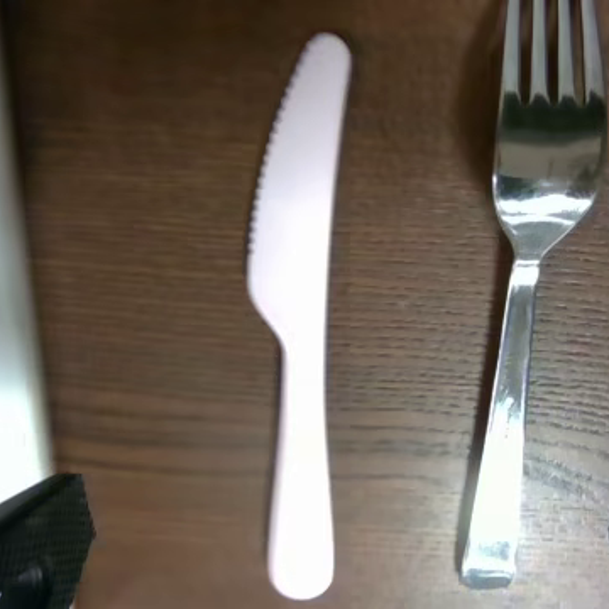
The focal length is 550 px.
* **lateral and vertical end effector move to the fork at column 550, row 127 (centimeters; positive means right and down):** 4.9, -5.5
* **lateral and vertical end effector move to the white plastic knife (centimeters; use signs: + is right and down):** -1.4, -3.7
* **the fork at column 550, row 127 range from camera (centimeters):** 13.1
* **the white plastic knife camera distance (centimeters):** 15.1
